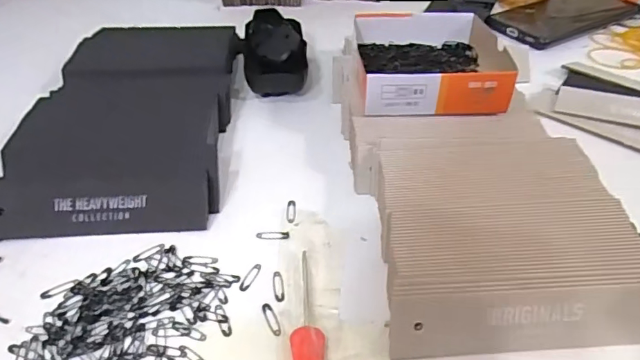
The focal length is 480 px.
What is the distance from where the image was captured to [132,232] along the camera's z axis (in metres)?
0.28

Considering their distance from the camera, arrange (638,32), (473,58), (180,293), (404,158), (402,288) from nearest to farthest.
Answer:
(402,288) < (180,293) < (404,158) < (473,58) < (638,32)

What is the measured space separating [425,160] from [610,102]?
19.1 centimetres

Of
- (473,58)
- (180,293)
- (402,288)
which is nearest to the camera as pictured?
(402,288)

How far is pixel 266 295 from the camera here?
250mm

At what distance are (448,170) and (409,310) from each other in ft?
0.31

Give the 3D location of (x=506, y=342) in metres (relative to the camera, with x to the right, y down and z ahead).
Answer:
(0.087, 0.075, 0.226)

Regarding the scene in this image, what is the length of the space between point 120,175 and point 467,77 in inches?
9.04

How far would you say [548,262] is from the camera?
9.21 inches

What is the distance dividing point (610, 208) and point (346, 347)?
0.524 feet

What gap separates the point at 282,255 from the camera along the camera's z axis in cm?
27.1

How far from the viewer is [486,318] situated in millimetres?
222

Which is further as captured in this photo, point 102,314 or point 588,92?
point 588,92

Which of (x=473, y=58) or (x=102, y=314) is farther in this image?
(x=473, y=58)

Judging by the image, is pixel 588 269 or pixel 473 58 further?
pixel 473 58

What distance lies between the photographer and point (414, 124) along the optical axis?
31.7 cm

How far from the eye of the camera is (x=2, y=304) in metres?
0.24

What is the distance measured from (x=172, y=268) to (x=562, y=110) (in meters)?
0.31

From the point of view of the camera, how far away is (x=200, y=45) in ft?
1.45

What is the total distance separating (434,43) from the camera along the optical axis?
402 mm

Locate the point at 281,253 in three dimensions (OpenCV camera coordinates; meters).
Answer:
(-0.022, 0.041, 0.272)

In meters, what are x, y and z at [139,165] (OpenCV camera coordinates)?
(-0.120, -0.009, 0.318)

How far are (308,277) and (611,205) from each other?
6.62 inches
